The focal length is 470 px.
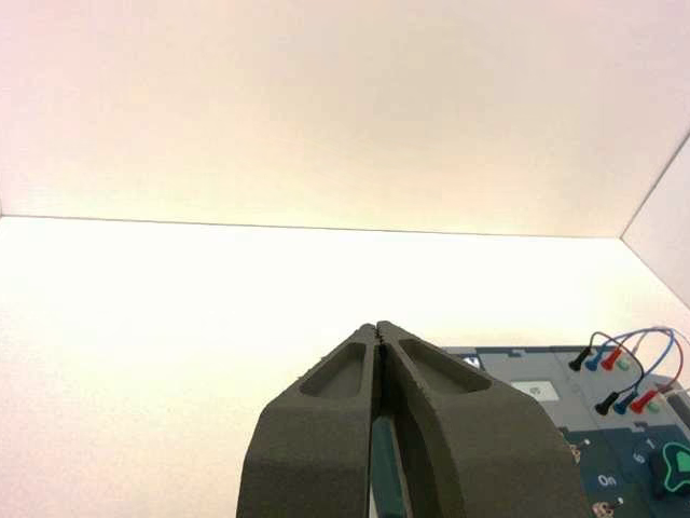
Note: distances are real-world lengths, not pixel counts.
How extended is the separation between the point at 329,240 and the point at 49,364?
43.0 cm

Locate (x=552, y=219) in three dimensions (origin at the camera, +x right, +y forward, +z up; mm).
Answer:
(402, 901, 76)

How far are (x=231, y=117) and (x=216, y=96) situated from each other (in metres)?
0.03

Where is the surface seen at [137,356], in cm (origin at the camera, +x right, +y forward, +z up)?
(-23.8, 53.4, -11.2)

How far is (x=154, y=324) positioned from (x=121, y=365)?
68mm

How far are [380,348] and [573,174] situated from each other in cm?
84.5

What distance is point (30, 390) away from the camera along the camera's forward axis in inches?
18.82

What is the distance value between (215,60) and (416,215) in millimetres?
414

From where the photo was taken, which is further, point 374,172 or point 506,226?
point 506,226

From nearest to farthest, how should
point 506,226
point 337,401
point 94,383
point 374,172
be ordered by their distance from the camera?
point 337,401, point 94,383, point 374,172, point 506,226

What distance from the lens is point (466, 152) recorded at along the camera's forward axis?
76.9 centimetres

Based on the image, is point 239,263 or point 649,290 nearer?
point 239,263

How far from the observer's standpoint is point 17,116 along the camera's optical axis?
1.979 ft

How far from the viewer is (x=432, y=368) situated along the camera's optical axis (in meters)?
0.10

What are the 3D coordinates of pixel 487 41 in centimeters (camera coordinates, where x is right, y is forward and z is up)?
(20.2, 65.8, 30.8)

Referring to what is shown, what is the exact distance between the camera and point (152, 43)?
58.0 cm

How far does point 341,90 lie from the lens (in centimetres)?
66.3

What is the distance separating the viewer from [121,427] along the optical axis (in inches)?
18.38

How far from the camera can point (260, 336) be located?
1.944 ft

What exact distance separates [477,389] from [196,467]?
436 millimetres

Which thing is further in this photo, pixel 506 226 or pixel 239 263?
pixel 506 226

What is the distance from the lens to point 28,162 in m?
0.64

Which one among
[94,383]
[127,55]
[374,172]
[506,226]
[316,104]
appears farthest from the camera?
[506,226]
